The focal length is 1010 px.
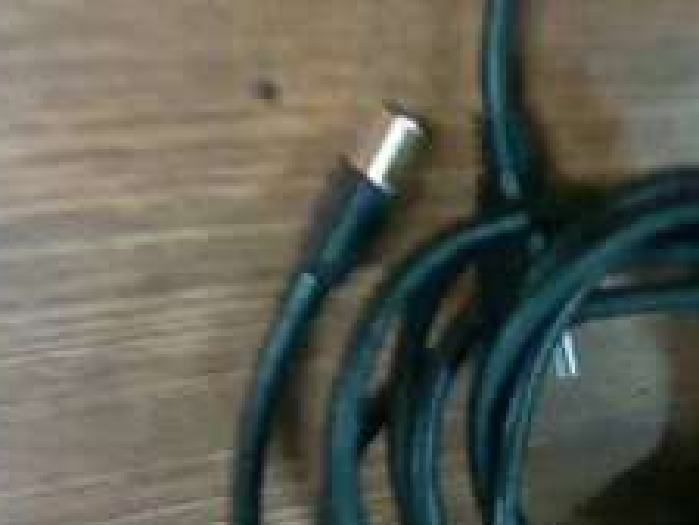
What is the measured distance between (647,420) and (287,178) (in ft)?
0.298

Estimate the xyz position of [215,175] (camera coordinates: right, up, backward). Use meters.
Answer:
(-0.022, 0.015, -0.191)

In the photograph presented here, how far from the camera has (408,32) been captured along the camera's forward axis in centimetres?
19.2

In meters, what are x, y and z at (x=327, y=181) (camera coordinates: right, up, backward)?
(-0.003, 0.015, -0.194)

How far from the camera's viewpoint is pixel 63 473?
19.4 centimetres

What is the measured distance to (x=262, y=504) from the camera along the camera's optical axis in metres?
0.200

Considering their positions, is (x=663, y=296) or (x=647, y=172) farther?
(x=647, y=172)

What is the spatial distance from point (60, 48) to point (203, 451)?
0.245 ft

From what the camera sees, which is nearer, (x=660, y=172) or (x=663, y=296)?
(x=663, y=296)

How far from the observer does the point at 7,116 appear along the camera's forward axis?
0.606ft

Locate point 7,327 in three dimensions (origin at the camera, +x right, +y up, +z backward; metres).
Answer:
(-0.056, -0.011, -0.189)

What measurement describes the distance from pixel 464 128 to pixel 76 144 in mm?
68

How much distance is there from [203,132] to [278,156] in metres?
0.013

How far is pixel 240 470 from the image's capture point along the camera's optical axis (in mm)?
195

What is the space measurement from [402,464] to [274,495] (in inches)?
1.06

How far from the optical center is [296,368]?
0.198 meters

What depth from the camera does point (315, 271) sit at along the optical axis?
0.632ft

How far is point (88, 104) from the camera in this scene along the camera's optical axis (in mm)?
186

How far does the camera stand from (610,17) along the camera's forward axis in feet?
0.646

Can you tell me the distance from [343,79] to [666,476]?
0.109m
